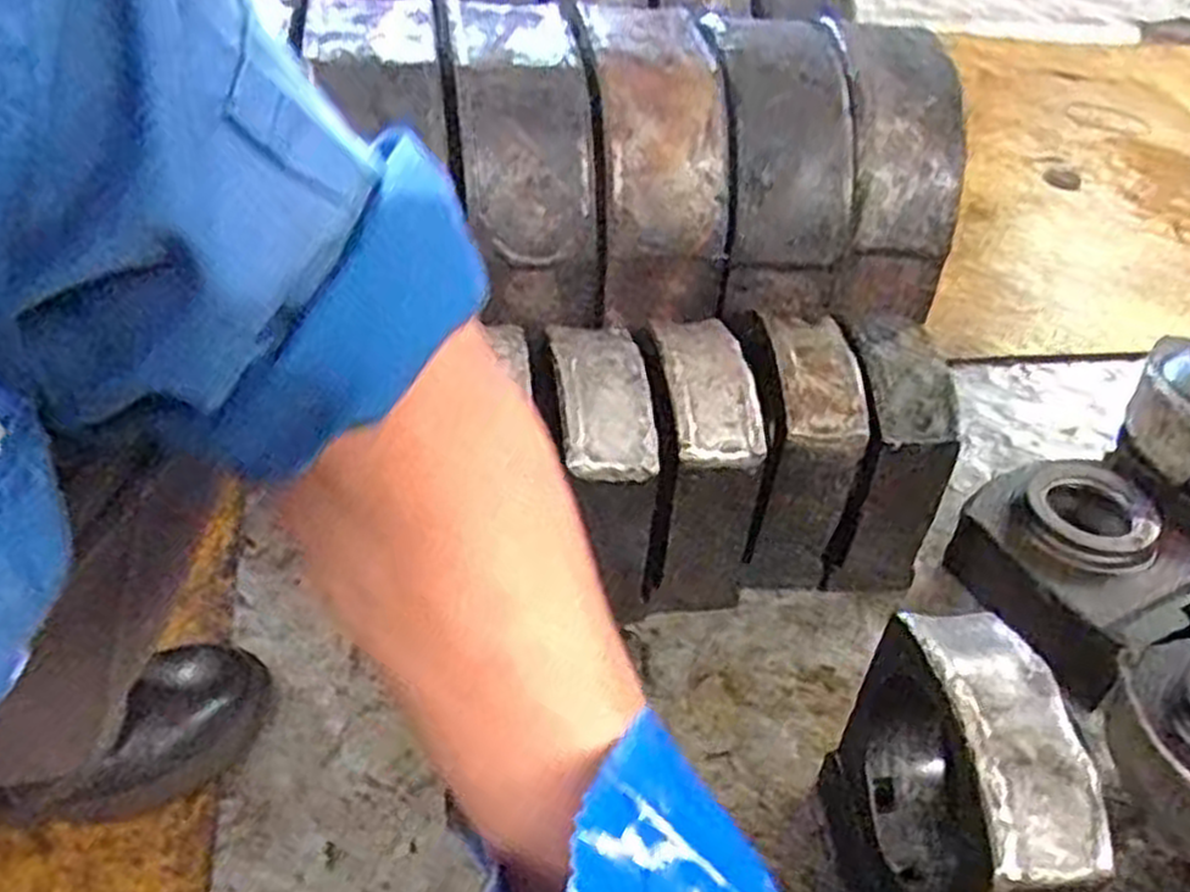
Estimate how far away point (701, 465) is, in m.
0.665
